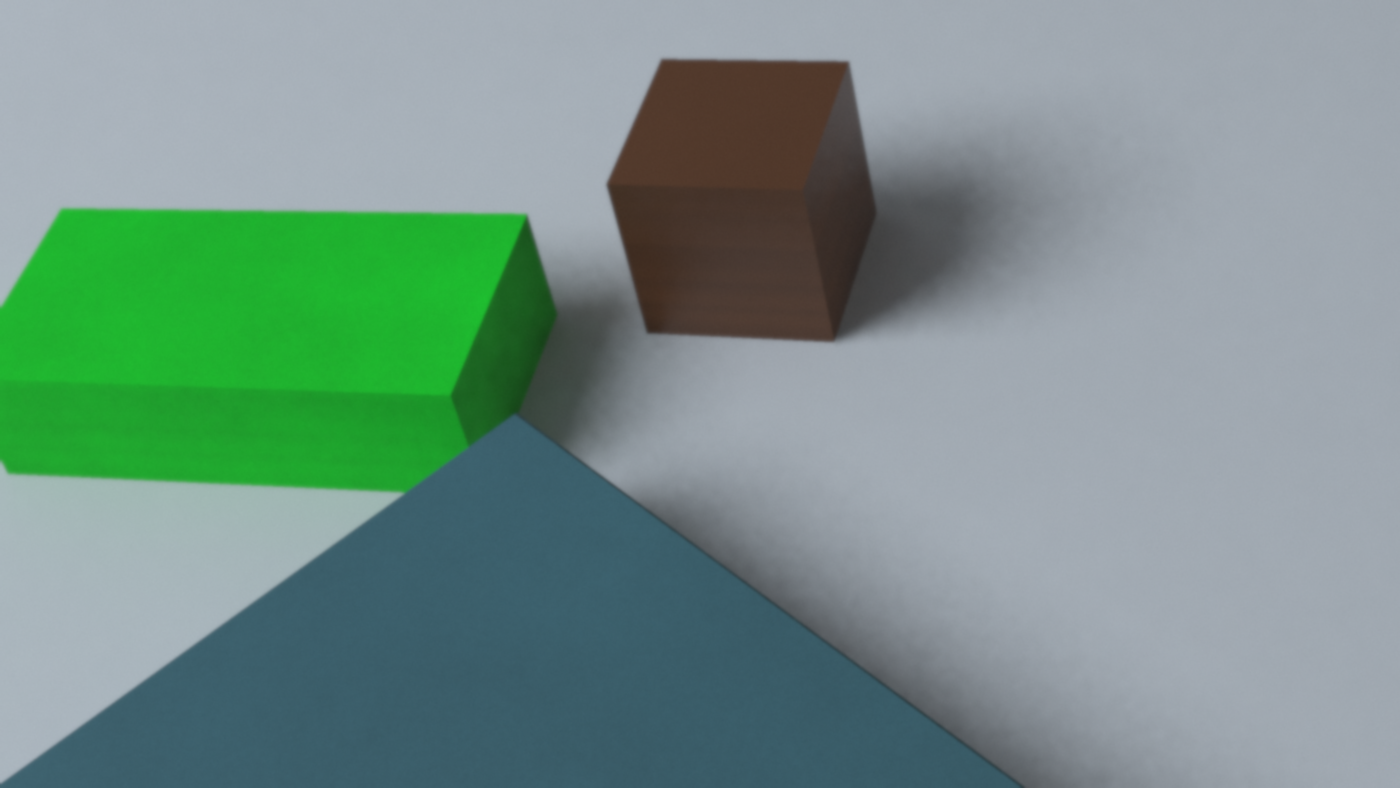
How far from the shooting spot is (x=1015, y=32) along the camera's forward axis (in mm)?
475

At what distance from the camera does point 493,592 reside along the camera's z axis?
36.4cm

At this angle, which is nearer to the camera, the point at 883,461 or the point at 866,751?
the point at 866,751

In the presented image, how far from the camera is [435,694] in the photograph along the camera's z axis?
35.2 centimetres

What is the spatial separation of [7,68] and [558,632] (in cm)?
23.5

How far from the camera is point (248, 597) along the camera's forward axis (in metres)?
0.406

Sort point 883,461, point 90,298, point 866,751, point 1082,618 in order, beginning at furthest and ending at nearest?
point 90,298 → point 883,461 → point 1082,618 → point 866,751

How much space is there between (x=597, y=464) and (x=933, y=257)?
6.9 centimetres

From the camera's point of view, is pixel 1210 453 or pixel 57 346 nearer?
pixel 1210 453

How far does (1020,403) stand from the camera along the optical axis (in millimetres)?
405

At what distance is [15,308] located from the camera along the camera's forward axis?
0.434 metres

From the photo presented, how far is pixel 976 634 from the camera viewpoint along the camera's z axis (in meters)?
0.373

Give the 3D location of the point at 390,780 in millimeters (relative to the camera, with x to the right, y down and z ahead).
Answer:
(-41, 51, 343)

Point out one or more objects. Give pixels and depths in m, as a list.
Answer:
- cube (745,198): 0.406 m

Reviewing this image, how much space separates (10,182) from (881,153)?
172mm

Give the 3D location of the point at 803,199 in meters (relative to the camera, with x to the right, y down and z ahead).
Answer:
(0.016, -0.030, 0.403)

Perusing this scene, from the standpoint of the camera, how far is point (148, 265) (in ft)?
1.428

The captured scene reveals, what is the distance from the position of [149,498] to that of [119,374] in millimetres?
24
